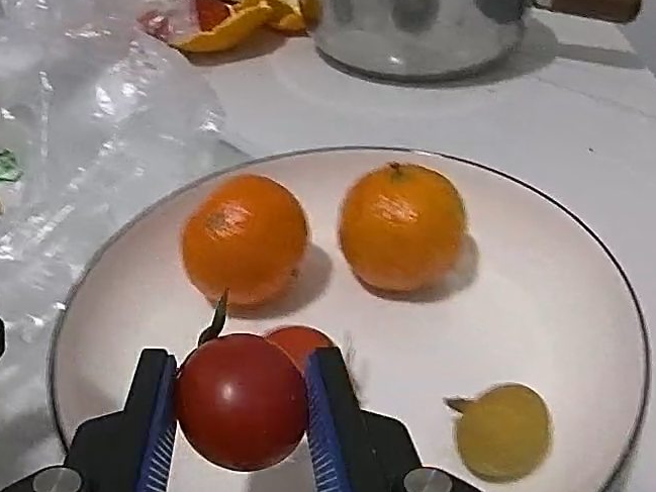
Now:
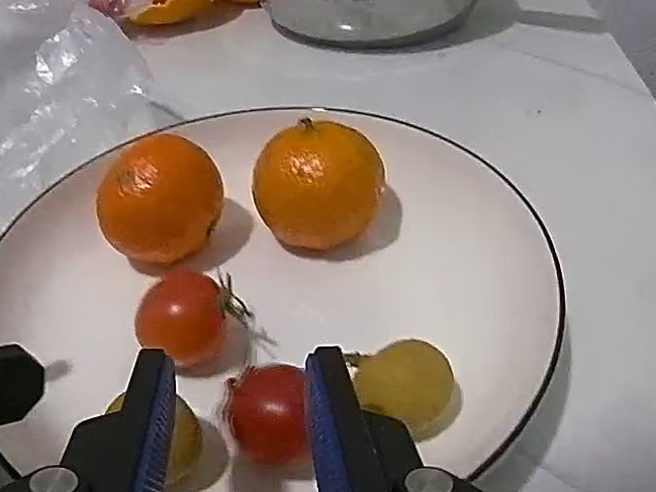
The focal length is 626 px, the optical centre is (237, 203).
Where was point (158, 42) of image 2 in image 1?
[206, 71]
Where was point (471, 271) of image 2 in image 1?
[551, 314]
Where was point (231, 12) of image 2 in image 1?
[276, 41]
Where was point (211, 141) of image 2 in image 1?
[291, 182]
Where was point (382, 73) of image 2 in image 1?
[436, 108]
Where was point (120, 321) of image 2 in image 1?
hidden
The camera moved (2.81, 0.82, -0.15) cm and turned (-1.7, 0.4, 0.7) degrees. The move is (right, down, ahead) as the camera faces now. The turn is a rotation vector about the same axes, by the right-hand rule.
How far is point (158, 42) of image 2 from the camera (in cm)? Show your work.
Same point in image 1: (206, 71)
Lens distortion: small
Without the rotation = (206, 71) rotated by (1.7, -0.4, -0.7) degrees = (200, 52)
Parallax in x = 200 - 158 = 42 px
Pixels from centre = 200 - 237 = -37 px
Depth = (focal length × move right - pixels from centre × move ahead) / parallax = (626 × 2.81 - (-37) × (-0.15)) / 42 = (1759.06 - 5.55) / 42 = 1753.51 / 42 = 41.8 cm
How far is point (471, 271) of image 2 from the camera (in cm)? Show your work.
Same point in image 1: (551, 314)
Lens distortion: too large to triangulate
Depth ≈ 18.7 cm
